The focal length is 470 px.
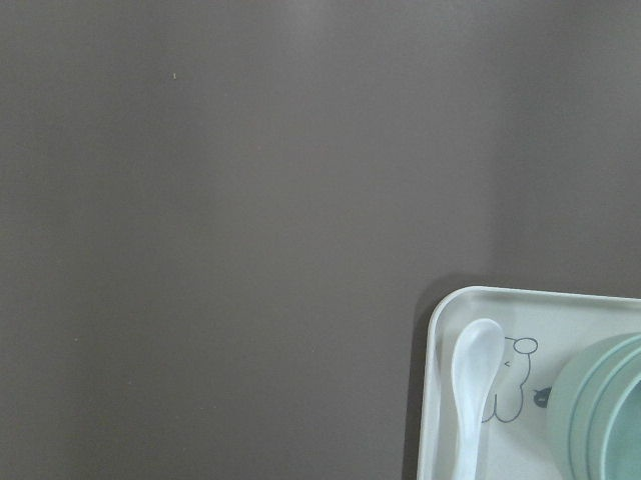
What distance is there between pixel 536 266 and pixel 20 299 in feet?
1.170

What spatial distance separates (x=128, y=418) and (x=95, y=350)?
0.163 feet

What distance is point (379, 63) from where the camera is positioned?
0.332 metres

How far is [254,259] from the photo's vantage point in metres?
0.317

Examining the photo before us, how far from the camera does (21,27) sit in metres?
0.297

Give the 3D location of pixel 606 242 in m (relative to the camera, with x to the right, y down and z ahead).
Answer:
(0.220, 0.000, 0.358)

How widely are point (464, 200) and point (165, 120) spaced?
0.216 m

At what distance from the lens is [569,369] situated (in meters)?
0.309

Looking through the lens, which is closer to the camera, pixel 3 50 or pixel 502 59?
pixel 3 50

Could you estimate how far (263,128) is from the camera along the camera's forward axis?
319 millimetres

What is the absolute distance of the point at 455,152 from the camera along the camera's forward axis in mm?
340

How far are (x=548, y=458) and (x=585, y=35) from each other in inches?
12.70

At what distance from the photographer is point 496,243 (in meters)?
0.344

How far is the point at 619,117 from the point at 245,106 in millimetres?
286

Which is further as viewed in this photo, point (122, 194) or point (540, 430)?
point (540, 430)

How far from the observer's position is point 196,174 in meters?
0.312

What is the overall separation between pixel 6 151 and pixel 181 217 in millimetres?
116

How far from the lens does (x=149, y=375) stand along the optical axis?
306mm

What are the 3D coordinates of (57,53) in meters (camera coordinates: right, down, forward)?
(-0.170, -0.123, 0.300)

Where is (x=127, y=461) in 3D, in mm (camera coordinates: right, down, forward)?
(-126, 143, 303)

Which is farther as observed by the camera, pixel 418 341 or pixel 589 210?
pixel 589 210
